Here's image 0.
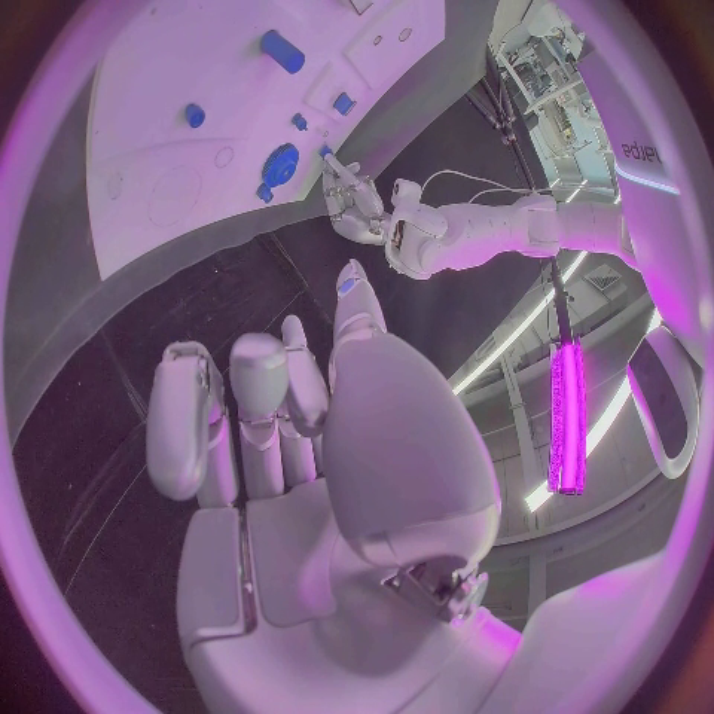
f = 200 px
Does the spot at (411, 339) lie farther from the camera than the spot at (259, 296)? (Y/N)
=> Y
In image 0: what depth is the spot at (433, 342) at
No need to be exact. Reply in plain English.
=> 105 cm from the camera.
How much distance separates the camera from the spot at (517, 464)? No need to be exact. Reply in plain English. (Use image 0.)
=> The camera is 177 cm from the spot at (517, 464).
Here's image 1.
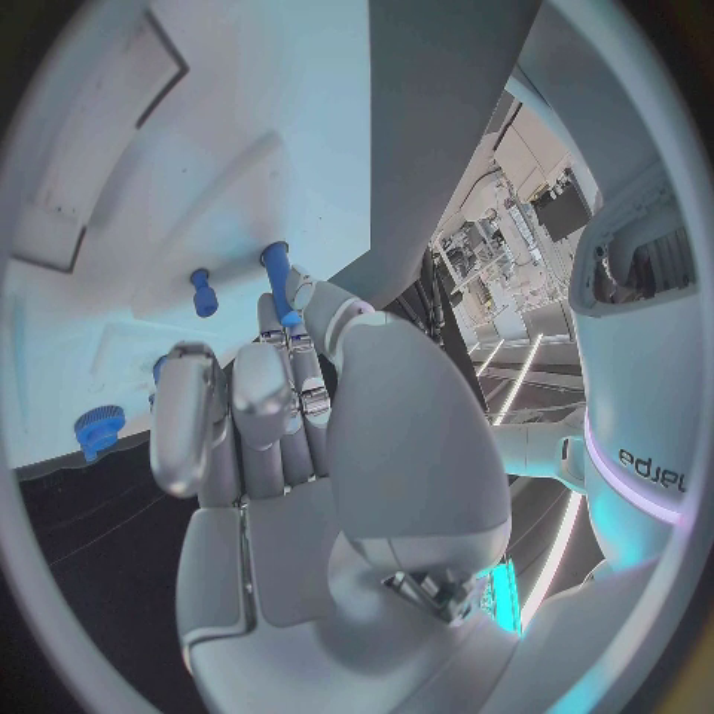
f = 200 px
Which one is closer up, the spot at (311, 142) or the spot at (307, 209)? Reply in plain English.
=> Pretty sure it's the spot at (311, 142).
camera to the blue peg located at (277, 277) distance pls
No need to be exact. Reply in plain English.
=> It's 12 cm away.
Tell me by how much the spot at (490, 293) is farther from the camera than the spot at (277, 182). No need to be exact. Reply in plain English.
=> The spot at (490, 293) sits 294 cm further back.
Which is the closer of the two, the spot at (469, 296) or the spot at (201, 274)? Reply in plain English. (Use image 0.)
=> The spot at (201, 274) is closest.
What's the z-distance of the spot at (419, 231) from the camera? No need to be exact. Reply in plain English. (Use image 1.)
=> The camera is 27 cm from the spot at (419, 231).
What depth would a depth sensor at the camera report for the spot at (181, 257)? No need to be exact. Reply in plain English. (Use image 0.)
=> The spot at (181, 257) sits about 22 cm away.
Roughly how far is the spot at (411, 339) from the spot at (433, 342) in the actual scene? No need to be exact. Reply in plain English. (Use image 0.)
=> Straight line: 13 cm.
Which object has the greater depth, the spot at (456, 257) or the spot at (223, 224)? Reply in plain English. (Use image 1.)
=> My answer is the spot at (456, 257).
